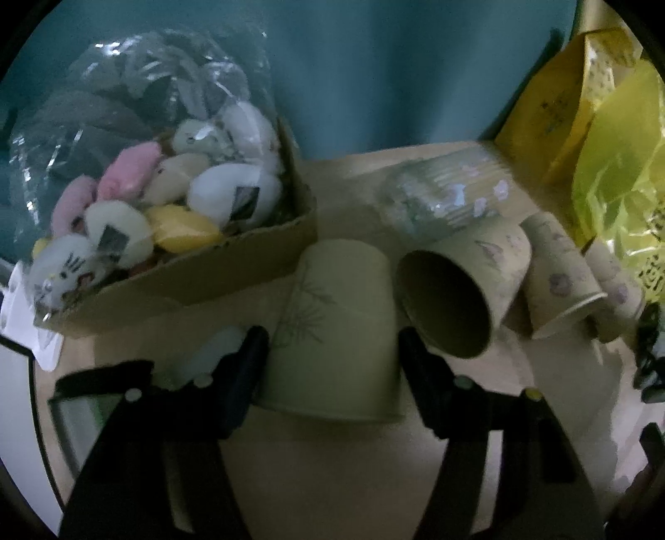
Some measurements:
Prompt: Does this frame include the wooden table?
Response: yes

Prompt: Estimate the true distance between the point at 476,374 and the point at 135,195.
Response: approximately 24.4 centimeters

Prompt: Is the point at 418,329 in front of the point at 322,322, as seen from the camera?
Response: no

